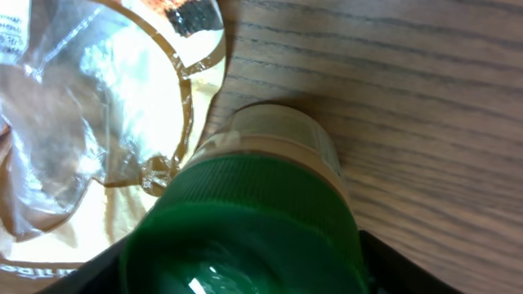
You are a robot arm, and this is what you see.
sensor-to-green Knorr lid distance = 6 centimetres.
claw alignment to the green Knorr lid = 0 centimetres left / 3 centimetres up.
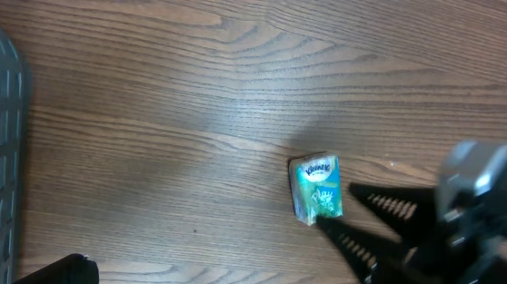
sensor-to-small teal packet at <314, 169> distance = 32 centimetres.
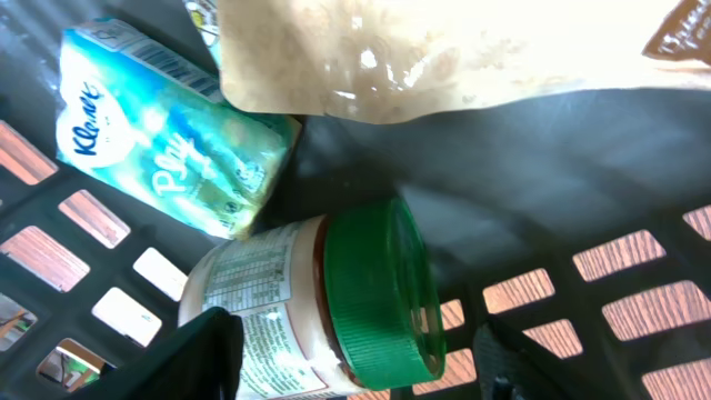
sensor-to-white label at <250, 276> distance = 12 centimetres.
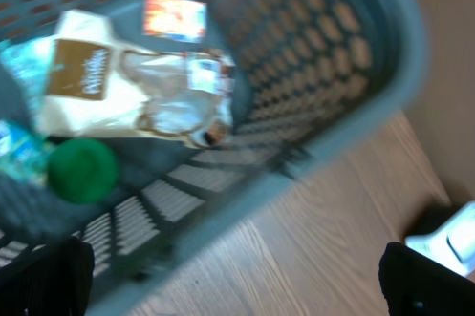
sensor-to-teal wrapper at <13, 153> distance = 33 centimetres.
